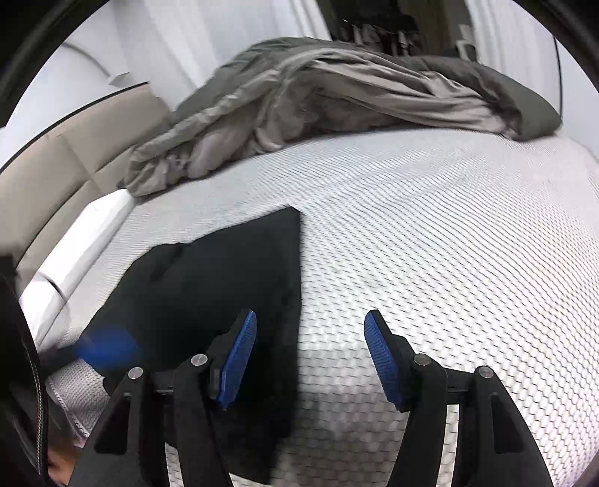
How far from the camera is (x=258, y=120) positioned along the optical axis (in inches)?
22.15

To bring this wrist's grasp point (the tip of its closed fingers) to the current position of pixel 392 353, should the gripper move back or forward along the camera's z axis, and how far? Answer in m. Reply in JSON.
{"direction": "back", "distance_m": 0.053}

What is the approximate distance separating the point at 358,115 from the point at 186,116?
50.7cm

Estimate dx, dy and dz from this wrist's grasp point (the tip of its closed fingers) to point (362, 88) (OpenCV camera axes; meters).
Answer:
(0.149, -0.474, 0.347)

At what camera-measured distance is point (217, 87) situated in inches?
19.19

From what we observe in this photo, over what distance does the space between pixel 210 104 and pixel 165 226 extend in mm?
358

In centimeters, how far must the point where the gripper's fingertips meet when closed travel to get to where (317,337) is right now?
7.0

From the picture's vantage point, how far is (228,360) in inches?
2.82

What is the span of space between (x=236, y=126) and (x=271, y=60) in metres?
0.22

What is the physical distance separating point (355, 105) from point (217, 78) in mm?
419

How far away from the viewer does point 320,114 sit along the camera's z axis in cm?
59.2

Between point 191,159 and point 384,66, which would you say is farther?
point 191,159

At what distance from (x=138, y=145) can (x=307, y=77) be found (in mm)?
586

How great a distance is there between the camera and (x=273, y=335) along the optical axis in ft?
0.61

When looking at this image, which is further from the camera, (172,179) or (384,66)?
(172,179)

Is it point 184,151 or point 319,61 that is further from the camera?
point 184,151

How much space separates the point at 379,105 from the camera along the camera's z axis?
1.686 feet

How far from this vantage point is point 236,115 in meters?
0.53

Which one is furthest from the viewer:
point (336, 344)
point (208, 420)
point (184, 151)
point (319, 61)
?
point (184, 151)

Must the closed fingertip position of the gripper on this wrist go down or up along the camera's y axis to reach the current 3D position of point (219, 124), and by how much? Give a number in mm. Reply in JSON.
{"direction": "up", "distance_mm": 402}

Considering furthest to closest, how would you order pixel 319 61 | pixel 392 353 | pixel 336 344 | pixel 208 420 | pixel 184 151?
pixel 184 151, pixel 319 61, pixel 336 344, pixel 392 353, pixel 208 420

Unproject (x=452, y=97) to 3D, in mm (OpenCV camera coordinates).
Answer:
(453, -485, 474)

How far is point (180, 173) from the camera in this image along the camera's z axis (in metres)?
0.63

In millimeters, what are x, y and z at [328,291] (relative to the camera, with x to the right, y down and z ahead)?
(22, 37, 223)

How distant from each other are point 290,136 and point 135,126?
5.600 ft

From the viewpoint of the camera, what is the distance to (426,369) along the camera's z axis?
63 mm

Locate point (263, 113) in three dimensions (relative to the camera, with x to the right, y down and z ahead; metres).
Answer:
(-0.120, -0.395, 0.545)
